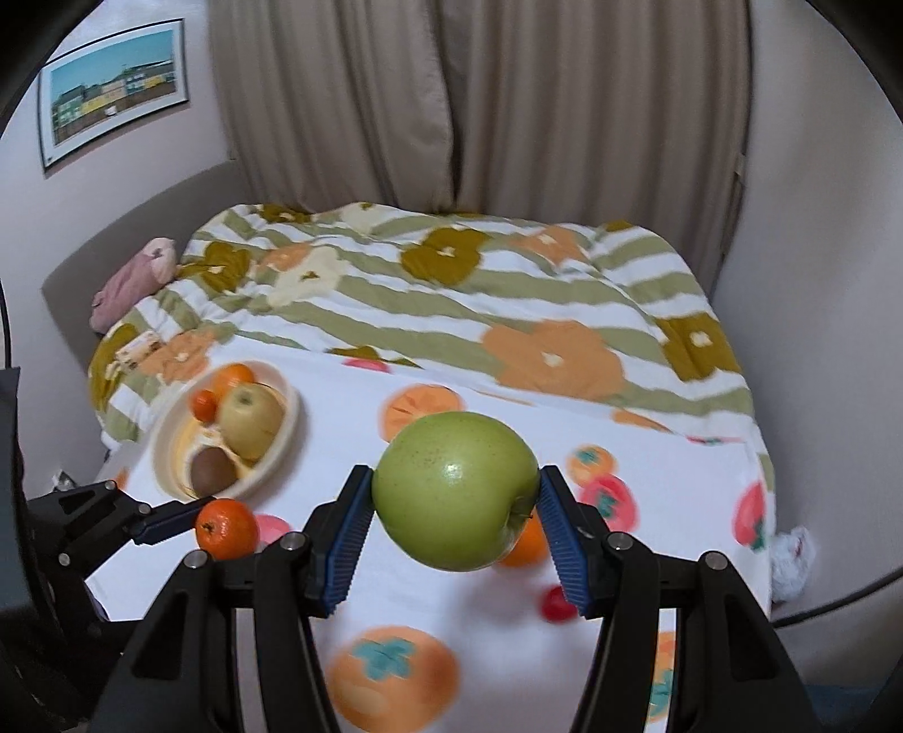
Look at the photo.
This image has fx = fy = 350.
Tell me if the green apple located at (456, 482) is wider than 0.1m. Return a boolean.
False
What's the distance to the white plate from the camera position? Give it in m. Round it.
0.32
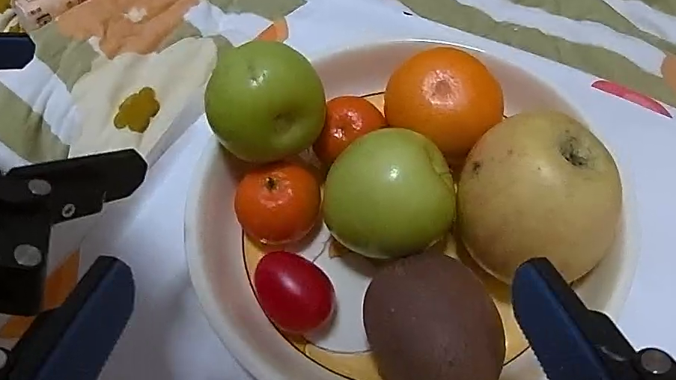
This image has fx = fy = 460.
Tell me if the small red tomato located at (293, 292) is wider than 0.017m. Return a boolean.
True
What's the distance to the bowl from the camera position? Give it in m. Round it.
0.16
